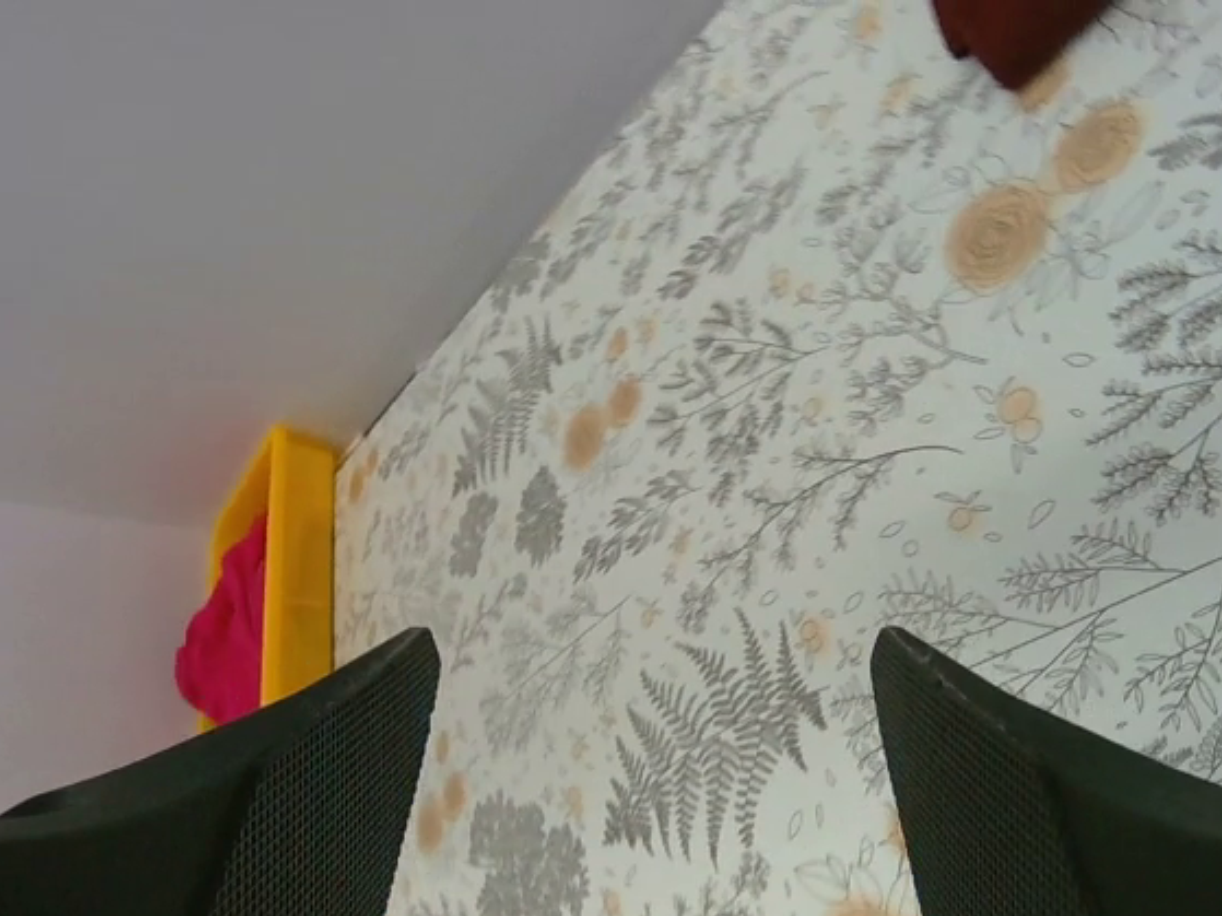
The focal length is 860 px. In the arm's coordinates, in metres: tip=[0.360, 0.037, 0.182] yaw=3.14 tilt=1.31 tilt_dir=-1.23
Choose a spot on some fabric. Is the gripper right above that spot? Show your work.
Fabric: at (871, 344)
Spot straight below the gripper: (1110, 699)
Offset right in the image ~ -0.072 m
Offset up in the image ~ 0.145 m
Image right, in the arm's axes = (cos(yaw), sin(yaw)) = (cos(3.14), sin(3.14)) = (-1.000, 0.002)
Image up, in the arm's axes = (-sin(yaw), cos(yaw)) = (-0.002, -1.000)
Move = offset right * image right + offset up * image up = -0.072 * (-1.000, 0.002) + 0.145 * (-0.002, -1.000) = (0.072, -0.145) m
Target = tip + move = (0.360, 0.037) + (0.072, -0.145) = (0.432, -0.108) m
Length of the move = sqrt(0.072**2 + (-0.145)**2) = 0.162 m
Lined up (within 0.02 m)? 0.162 >= 0.02, so no
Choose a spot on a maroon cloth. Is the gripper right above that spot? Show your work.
Maroon cloth: at (1013, 38)
Spot straight below the gripper: (1110, 699)
Offset right in the image ~ 0.008 m, after correcting for the viewing angle (in raw pixels, the point is left of the landing spot)
Offset up in the image ~ 0.225 m
Image right, in the arm's axes = (cos(yaw), sin(yaw)) = (cos(3.14), sin(3.14)) = (-1.000, 0.002)
Image up, in the arm's axes = (-sin(yaw), cos(yaw)) = (-0.002, -1.000)
Move = offset right * image right + offset up * image up = 0.008 * (-1.000, 0.002) + 0.225 * (-0.002, -1.000) = (-0.008, -0.225) m
Target = tip + move = (0.360, 0.037) + (-0.008, -0.225) = (0.352, -0.188) m
Length of the move = sqrt((-0.008)**2 + (-0.225)**2) = 0.225 m
Lined up (within 0.02 m)? 0.225 >= 0.02, so no
